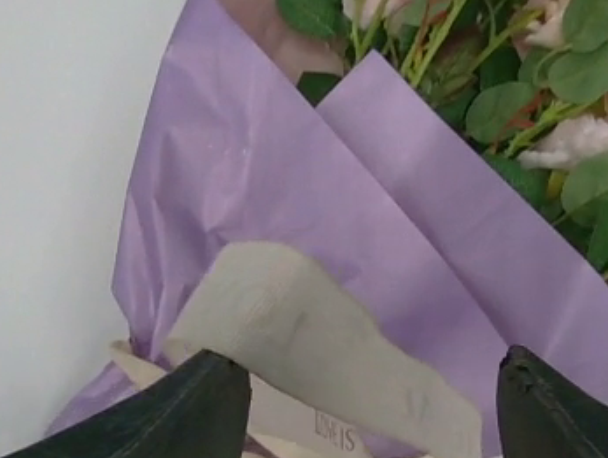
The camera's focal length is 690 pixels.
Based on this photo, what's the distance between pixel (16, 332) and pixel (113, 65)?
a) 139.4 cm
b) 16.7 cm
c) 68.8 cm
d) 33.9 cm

b

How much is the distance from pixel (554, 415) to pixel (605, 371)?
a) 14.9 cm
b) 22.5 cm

b

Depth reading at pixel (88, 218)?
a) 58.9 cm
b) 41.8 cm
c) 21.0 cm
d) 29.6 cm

b

